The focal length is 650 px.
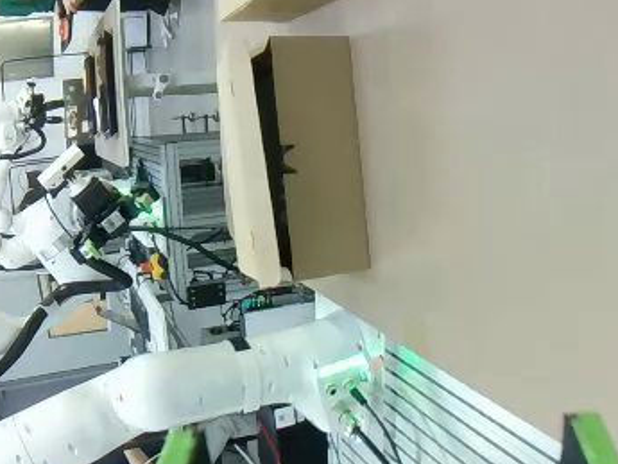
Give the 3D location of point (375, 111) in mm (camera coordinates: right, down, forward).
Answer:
(63, -116, 612)

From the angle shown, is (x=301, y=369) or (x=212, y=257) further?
(x=212, y=257)

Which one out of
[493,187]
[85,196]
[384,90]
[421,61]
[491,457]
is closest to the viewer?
[493,187]

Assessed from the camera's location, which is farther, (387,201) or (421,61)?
(387,201)

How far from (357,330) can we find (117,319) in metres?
2.39

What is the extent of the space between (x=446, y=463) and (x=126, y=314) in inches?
98.94

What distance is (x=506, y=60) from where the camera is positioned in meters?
0.43

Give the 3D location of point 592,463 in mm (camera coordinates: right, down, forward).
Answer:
(52, 43, 106)

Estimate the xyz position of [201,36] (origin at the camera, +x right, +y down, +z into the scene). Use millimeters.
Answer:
(-734, -1321, 4215)

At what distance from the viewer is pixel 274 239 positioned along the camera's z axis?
690 millimetres

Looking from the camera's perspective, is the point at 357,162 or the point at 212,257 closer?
the point at 357,162

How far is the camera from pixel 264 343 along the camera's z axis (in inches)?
37.66

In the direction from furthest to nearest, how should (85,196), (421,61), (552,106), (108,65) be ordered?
1. (108,65)
2. (85,196)
3. (421,61)
4. (552,106)

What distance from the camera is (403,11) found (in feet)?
1.79

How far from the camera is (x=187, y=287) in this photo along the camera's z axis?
251.1cm

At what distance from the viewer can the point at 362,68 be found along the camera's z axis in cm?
62.5

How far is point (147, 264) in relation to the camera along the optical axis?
102.12 inches

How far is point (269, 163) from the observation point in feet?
2.03

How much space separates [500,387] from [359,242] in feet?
0.75

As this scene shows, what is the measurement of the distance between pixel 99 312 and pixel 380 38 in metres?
2.79

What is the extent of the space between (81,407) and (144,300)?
1798 millimetres

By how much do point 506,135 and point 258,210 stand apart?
331 mm

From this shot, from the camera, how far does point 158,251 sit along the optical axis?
2507mm
